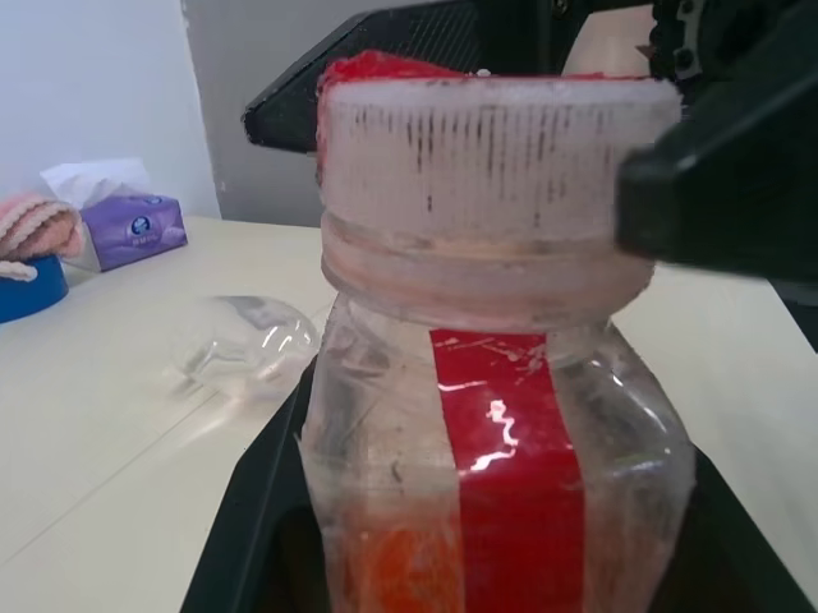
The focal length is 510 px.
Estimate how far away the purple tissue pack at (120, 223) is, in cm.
63.0
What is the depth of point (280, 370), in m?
0.332
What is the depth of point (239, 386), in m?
0.344
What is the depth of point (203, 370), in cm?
35.3
